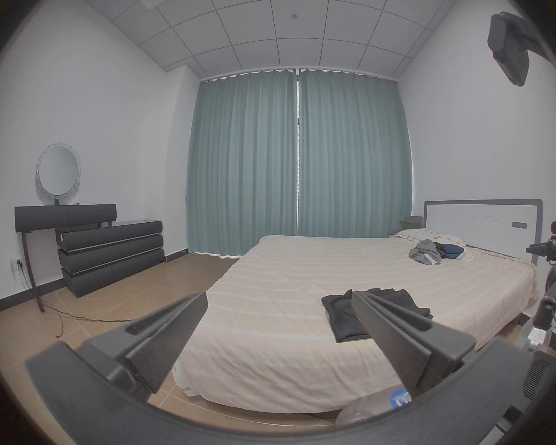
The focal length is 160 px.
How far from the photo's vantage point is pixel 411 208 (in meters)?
1.887

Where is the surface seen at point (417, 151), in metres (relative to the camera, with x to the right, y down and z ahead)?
(1.947, -0.973, 1.625)

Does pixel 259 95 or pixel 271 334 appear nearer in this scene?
pixel 271 334

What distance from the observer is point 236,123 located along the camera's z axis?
2.005 m

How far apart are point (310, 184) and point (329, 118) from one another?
3.212 feet

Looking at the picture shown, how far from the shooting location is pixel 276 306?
1.517 ft

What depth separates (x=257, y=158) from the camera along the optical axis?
202.9cm

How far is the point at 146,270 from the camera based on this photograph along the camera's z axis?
1.465 m

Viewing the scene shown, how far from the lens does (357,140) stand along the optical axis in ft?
6.106

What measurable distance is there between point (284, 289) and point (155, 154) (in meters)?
2.305

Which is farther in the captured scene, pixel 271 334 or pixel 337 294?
pixel 337 294

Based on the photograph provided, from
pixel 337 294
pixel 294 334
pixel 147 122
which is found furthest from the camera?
pixel 147 122

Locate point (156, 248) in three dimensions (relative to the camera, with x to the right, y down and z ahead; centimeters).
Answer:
(-152.1, 33.3, 167.1)

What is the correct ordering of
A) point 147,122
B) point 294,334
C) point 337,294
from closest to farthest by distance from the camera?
point 294,334 < point 337,294 < point 147,122

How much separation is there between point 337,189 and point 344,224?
18.32 inches

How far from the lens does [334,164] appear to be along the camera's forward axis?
6.328 feet

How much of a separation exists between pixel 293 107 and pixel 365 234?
2020 mm

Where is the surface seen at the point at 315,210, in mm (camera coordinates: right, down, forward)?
(483, -149, 2019)

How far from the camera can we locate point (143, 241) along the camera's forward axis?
147.4 cm

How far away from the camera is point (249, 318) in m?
0.398

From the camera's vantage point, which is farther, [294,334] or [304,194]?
[304,194]

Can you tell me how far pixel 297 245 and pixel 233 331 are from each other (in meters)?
1.011

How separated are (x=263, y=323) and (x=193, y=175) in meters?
2.349
